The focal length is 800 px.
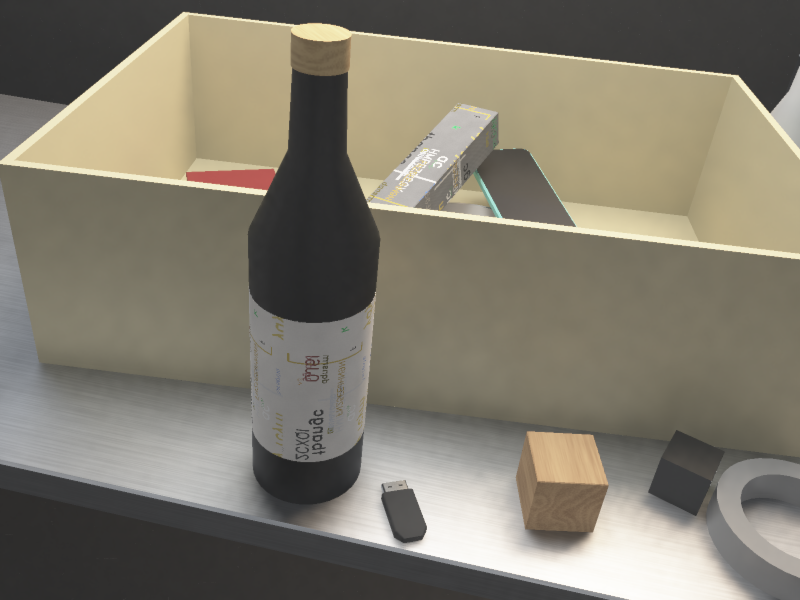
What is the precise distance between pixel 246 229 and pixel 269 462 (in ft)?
0.516

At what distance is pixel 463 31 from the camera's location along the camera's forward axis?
1.118 meters

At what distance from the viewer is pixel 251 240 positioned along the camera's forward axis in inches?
17.52

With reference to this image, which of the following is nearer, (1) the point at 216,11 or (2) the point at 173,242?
(2) the point at 173,242

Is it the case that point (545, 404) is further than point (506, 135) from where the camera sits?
No

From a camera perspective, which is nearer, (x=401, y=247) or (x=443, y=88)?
(x=401, y=247)

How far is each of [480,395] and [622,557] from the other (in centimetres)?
15.4

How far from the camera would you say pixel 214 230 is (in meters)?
0.547

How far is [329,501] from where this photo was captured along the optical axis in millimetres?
537

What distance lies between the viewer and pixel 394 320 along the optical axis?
0.576 metres

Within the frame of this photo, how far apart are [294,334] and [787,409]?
37.7 centimetres

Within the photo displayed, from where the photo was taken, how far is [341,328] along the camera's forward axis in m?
0.458

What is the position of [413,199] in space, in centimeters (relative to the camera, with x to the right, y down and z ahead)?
(1.2, -9.1, 72.3)

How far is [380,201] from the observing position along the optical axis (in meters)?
0.726

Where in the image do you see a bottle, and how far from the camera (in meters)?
(312,289), 0.437 meters

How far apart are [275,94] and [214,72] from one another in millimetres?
71

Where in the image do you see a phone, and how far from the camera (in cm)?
[520, 189], 82.5 cm

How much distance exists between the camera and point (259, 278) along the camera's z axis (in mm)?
447

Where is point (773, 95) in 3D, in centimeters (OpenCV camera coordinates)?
(50.7, -27.8, 108.3)
